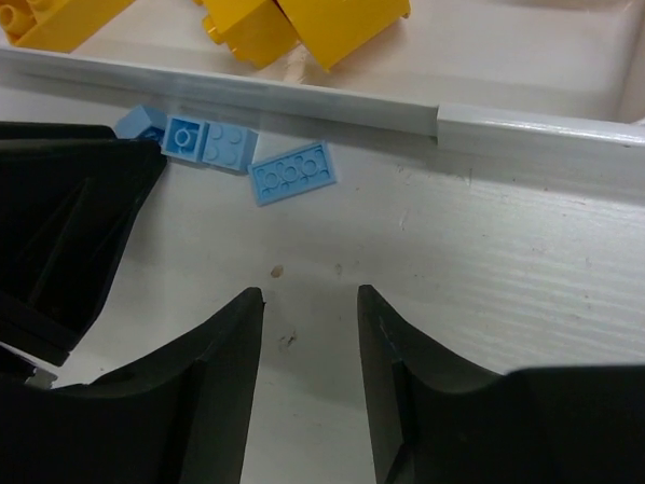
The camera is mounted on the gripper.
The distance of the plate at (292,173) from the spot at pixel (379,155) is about 3 cm.
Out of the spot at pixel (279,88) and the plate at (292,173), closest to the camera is the spot at pixel (279,88).
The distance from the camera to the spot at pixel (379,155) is 15 cm.
